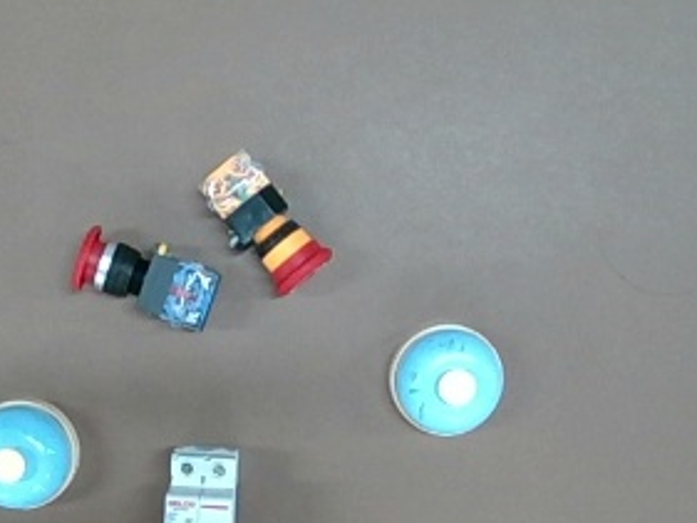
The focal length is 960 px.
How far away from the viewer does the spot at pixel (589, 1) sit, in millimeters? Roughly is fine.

565 mm

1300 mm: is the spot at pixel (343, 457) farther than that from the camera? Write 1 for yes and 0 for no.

0

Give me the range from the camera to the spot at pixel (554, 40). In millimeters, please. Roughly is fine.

564 mm

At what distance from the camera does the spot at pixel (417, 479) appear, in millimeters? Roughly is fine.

559 mm

